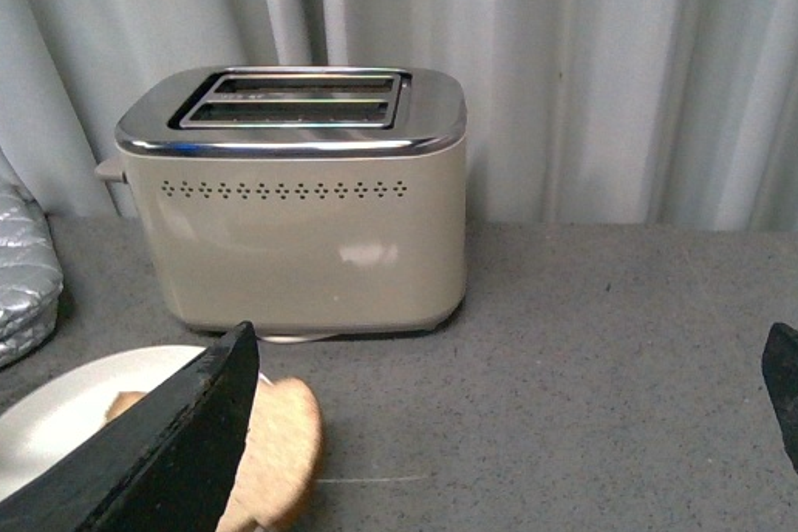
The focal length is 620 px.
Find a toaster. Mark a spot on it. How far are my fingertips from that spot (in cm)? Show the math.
Where the fingertips would meet: pixel (496, 339), depth ≈ 10.0 cm
Toaster: pixel (297, 192), depth ≈ 42.3 cm
Ahead = object depth − fingertip depth = 42.3 − 10.0 = 32.3 cm
Right of the fingertips ≈ -11.1 cm
Down from the fingertips ≈ -2.8 cm
Distance = √(ahead² + right² + down²) = √(32.3² + (-11.1)² + (-2.8)²) = 34.3 cm
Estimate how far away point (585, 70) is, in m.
0.623
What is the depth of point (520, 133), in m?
0.642
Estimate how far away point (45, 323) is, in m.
0.504
